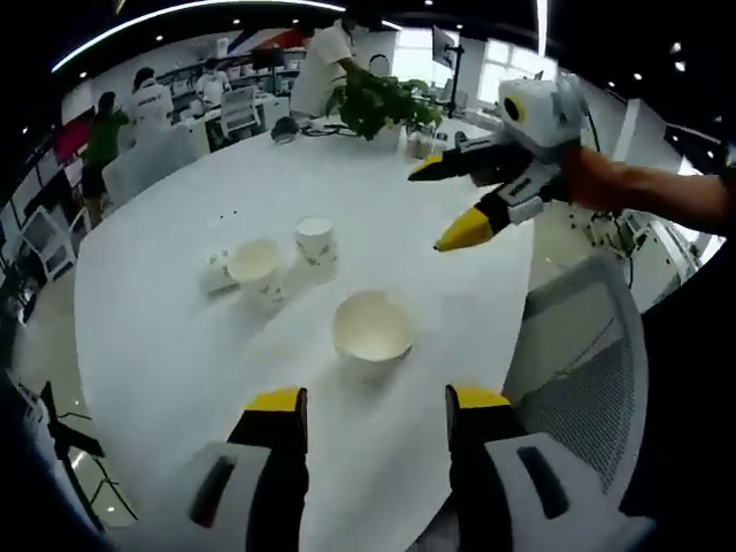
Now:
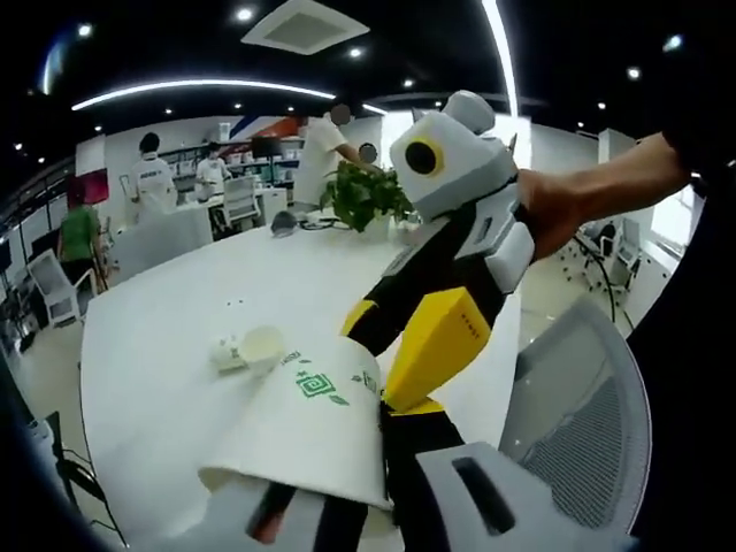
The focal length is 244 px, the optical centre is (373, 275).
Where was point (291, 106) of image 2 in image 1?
[296, 18]
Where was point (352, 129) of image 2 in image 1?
[364, 40]
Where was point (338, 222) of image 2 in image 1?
[345, 129]
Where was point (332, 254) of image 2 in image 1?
[337, 161]
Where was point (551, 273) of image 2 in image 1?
[556, 215]
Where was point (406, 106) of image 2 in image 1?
[425, 25]
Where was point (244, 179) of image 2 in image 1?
[243, 91]
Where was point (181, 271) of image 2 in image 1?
[173, 189]
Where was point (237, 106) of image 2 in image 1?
[236, 22]
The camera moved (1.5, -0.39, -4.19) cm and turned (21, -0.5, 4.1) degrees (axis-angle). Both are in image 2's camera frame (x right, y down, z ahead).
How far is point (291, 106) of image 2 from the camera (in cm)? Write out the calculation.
Same point in image 1: (296, 18)
Lens distortion: too large to triangulate
Depth: about 473.1 cm
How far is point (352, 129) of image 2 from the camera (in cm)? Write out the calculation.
Same point in image 1: (364, 40)
Lens distortion: too large to triangulate
Depth: about 581.6 cm
